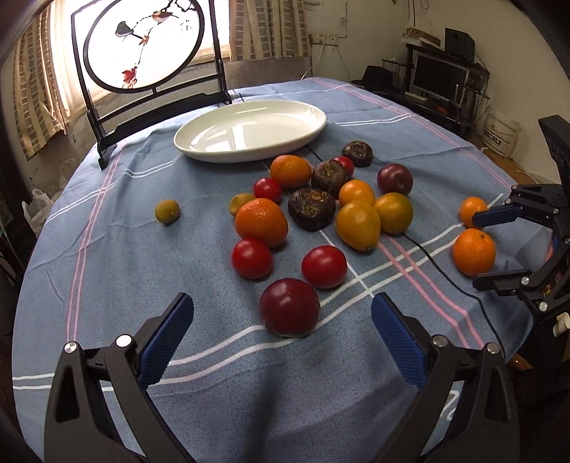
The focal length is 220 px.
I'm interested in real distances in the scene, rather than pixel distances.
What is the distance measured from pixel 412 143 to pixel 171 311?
16.50 inches

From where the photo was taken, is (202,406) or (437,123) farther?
(437,123)

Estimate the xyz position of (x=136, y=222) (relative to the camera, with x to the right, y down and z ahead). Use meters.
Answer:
(-0.171, -0.014, 0.217)

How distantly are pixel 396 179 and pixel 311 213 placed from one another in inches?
4.11

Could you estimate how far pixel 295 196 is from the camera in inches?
7.62

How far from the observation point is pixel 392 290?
146mm

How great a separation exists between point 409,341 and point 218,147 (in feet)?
1.117

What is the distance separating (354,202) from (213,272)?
12.8 centimetres

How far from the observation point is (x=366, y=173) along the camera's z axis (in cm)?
25.8

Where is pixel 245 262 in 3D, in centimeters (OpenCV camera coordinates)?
(-2.6, 2.0, 15.3)

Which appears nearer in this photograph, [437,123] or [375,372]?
[375,372]

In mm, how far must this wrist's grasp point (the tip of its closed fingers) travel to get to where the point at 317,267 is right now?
30

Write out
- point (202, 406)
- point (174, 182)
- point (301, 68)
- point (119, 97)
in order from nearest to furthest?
point (202, 406) → point (174, 182) → point (119, 97) → point (301, 68)

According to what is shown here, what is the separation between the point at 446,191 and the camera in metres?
0.226

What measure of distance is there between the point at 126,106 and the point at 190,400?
0.576 m

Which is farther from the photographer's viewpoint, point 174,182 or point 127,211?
point 174,182

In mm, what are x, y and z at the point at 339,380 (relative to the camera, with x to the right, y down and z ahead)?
(34, 86, 106)

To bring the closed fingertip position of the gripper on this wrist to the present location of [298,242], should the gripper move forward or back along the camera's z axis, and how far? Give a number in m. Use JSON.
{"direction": "forward", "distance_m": 0.057}

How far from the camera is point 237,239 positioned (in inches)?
7.57

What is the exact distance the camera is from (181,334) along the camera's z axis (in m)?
0.088

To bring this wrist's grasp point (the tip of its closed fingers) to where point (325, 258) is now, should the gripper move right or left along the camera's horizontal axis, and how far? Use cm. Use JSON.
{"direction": "right", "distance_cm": 2.9}

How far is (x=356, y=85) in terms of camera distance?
45.93 inches

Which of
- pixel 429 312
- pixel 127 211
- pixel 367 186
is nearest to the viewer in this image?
pixel 429 312

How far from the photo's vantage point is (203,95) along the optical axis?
446 millimetres

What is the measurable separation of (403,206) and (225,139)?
298 millimetres

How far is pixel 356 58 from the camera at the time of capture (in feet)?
3.472

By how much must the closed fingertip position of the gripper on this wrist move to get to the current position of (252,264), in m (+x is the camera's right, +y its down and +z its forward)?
(-0.021, -0.014, 0.023)
